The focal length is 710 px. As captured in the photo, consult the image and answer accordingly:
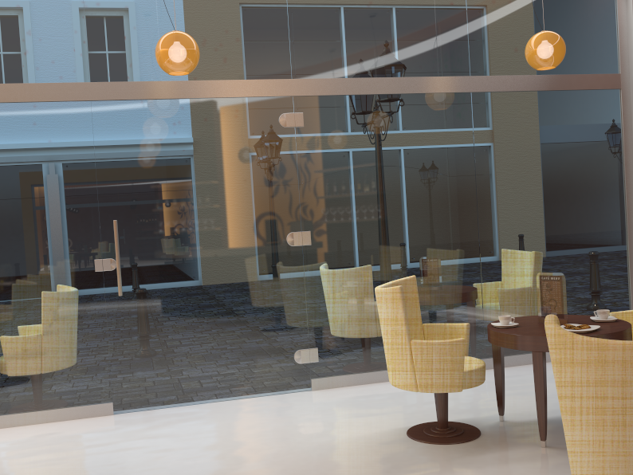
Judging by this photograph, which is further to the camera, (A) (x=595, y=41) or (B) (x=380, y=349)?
(A) (x=595, y=41)

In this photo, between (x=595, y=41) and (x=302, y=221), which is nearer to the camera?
(x=302, y=221)

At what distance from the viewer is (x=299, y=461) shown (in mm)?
4261

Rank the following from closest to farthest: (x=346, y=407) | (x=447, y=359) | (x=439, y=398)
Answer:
1. (x=447, y=359)
2. (x=439, y=398)
3. (x=346, y=407)

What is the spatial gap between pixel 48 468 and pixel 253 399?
1.85 meters

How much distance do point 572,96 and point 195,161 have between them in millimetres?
3545

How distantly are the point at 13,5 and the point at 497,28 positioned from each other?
13.4 feet

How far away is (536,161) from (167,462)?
166 inches

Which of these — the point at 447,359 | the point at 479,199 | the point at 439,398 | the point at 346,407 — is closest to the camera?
the point at 447,359

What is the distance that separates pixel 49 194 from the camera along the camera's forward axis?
5.44 metres

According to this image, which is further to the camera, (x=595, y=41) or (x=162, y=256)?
(x=595, y=41)

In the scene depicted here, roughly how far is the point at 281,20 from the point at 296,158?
1160mm

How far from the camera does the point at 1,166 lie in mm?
5352

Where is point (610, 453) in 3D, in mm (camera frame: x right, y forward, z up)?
(1022, 2486, -751)

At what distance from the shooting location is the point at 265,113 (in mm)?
5887

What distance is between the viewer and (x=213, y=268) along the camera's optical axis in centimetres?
578

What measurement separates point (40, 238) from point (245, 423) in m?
2.14

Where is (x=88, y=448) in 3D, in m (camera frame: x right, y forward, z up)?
(-1.55, 4.75, -1.43)

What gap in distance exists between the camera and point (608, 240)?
266 inches

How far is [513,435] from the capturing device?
454cm

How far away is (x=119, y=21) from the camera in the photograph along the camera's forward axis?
18.3 feet

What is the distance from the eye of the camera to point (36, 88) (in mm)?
5405

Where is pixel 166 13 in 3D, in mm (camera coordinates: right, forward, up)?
(-1209, 5668, 1804)
